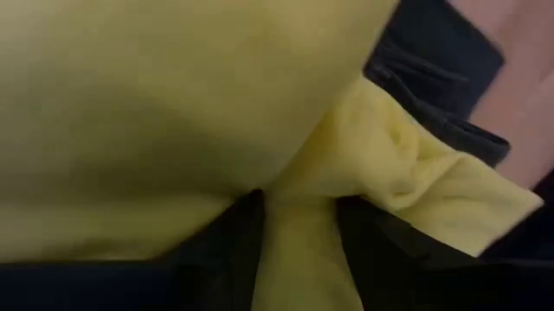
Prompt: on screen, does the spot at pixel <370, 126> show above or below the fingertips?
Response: Above.

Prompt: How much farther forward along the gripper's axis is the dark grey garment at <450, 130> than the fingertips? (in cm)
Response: About 3.8 cm.

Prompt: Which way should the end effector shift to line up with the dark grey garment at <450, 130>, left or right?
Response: Right.

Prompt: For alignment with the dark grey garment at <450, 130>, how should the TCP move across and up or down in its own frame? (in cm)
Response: 7.5 cm to the right and 2.2 cm up.

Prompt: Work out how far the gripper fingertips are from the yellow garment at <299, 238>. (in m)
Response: About 0.012 m.

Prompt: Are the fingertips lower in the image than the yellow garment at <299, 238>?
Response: No.

